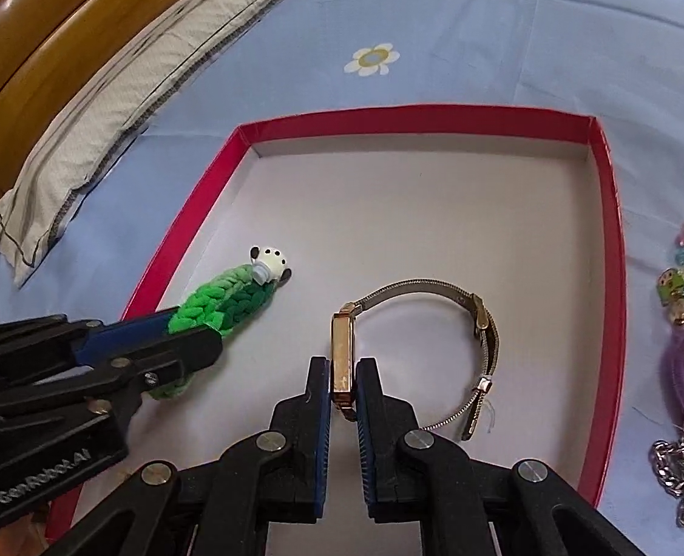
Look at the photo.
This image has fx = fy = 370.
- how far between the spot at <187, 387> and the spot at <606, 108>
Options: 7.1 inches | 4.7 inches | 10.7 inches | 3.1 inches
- 10.7 inches
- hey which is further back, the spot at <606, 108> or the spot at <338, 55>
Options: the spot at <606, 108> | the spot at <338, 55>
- the spot at <338, 55>
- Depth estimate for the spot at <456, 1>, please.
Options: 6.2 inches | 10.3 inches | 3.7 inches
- 10.3 inches
